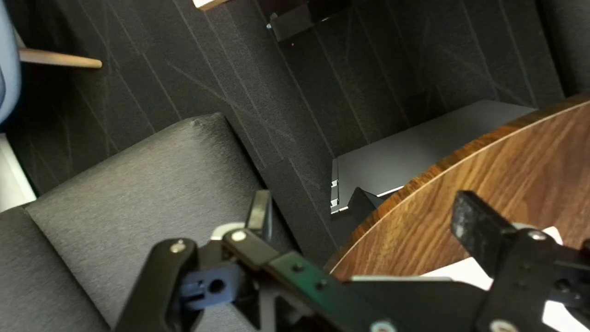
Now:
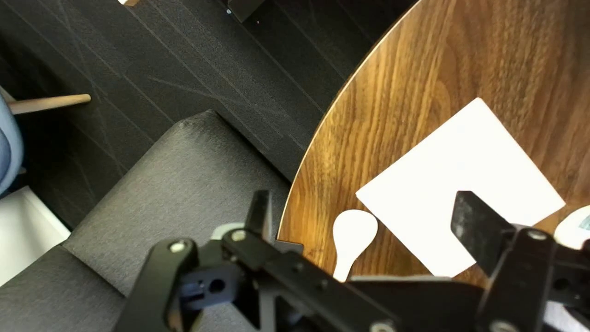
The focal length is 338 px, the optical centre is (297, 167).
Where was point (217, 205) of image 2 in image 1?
[203, 212]
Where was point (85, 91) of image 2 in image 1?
[98, 56]
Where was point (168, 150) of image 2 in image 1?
[170, 144]
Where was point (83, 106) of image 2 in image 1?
[91, 71]
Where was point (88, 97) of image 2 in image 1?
[99, 64]
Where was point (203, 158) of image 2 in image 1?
[203, 162]
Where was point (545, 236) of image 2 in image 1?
on the gripper
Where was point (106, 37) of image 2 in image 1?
[137, 12]
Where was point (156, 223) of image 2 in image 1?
[134, 213]
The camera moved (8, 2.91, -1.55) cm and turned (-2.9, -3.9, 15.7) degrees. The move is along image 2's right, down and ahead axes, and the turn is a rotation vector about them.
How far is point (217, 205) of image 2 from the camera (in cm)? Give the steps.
Same point in image 1: (203, 212)
Lens distortion: small
Without the rotation = (203, 212) rotated by (2.9, 3.9, -15.7) degrees = (241, 214)
Parallax in x = 241 − 217 = 24 px
Pixels from centre = 241 − 297 = -56 px
Depth = (focal length × move right − pixels from centre × move ahead) ÷ parallax = (338 × 8 − (-56) × (-1.55)) ÷ 24 = (2704 − 86.8) ÷ 24 = 2617.2 ÷ 24 = 109.0 cm
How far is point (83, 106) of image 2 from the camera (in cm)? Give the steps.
Same point in image 1: (91, 71)
Lens distortion: small
Without the rotation = (91, 71) rotated by (2.9, 3.9, -15.7) degrees = (99, 112)
Parallax in x = 99 − 83 = 16 px
Pixels from centre = 99 − 297 = -198 px
Depth = (focal length × move right − pixels from centre × move ahead) ÷ parallax = (338 × 8 − (-198) × (-1.55)) ÷ 16 = (2704 − 306.9) ÷ 16 = 2397.1 ÷ 16 = 149.8 cm
